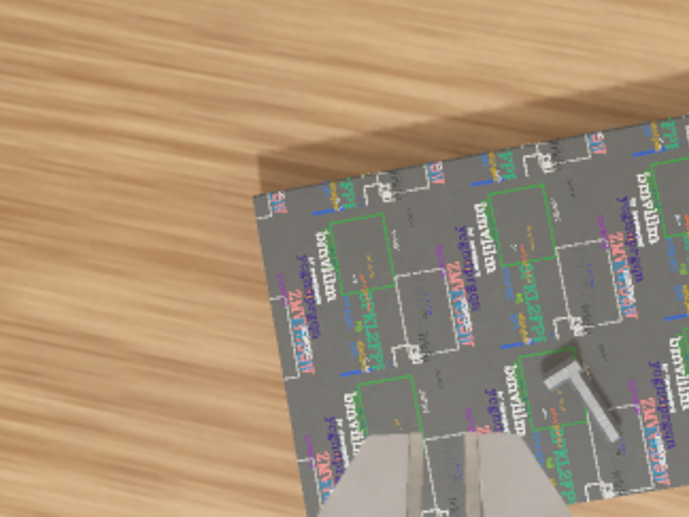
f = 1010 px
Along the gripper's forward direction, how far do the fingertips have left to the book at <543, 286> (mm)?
Approximately 248 mm.

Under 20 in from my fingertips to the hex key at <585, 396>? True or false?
True.

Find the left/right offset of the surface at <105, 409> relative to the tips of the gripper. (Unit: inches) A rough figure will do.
Left: 5 in.

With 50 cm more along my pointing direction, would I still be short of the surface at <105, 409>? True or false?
False.

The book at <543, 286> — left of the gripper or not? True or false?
False.

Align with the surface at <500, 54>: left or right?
Right.

